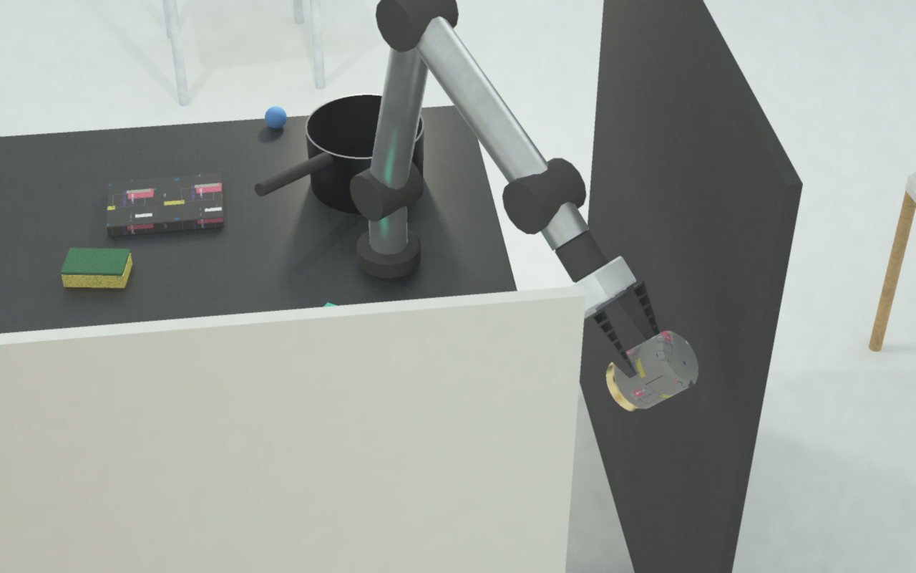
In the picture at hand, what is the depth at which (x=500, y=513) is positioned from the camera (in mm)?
2057

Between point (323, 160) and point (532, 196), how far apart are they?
550mm

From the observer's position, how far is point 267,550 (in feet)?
6.696

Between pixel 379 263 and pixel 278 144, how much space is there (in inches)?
17.07

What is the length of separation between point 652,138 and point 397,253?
0.453 metres

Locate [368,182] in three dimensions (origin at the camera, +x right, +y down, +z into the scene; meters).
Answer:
(-0.137, -0.158, 2.253)

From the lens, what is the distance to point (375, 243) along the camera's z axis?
2341mm

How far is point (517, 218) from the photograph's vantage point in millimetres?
2015

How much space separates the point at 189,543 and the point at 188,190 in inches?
28.30

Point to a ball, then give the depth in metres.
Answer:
(275, 117), 2.663 metres

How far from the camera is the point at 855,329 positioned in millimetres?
3355

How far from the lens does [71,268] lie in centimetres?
232.1

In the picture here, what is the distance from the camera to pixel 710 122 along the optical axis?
6.741 ft

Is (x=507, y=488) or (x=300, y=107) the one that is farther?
(x=300, y=107)

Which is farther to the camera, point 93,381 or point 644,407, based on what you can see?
point 644,407

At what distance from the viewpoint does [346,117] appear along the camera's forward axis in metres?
2.584

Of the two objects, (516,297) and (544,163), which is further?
(544,163)

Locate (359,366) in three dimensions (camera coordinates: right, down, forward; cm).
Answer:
(-12.3, 10.0, 185.0)
